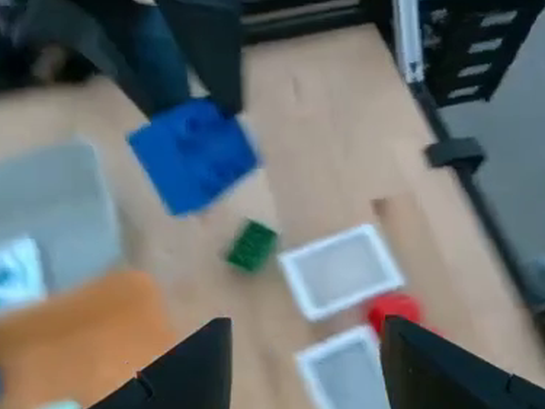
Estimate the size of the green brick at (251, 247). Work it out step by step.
Real size ≈ 4.5 cm
Endpoints: (241, 269), (263, 226)
Size in the image = √((263 - 241)² + (269 - 226)²) = 48 px
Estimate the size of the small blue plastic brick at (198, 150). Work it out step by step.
Real size ≈ 3.7 cm
Endpoints: (151, 178), (240, 126)
Size in the image = √((240 - 151)² + (178 - 126)²) = 103 px
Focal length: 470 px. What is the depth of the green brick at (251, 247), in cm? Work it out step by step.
Distance from the camera = focal length · real size / size in the image = 470 · 4.5 / 48 = 44.1 cm
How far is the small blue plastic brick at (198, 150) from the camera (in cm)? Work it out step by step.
Distance from the camera = focal length · real size / size in the image = 470 · 3.7 / 103 = 16.9 cm
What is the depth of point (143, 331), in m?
0.416
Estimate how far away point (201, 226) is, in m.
0.463
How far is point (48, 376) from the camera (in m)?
0.401
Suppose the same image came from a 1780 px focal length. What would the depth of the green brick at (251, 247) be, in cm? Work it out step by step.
Distance from the camera = focal length · real size / size in the image = 1780 · 4.5 / 48 = 166.9 cm
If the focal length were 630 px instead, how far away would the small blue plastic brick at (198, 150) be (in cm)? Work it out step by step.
Distance from the camera = focal length · real size / size in the image = 630 · 3.7 / 103 = 22.6 cm
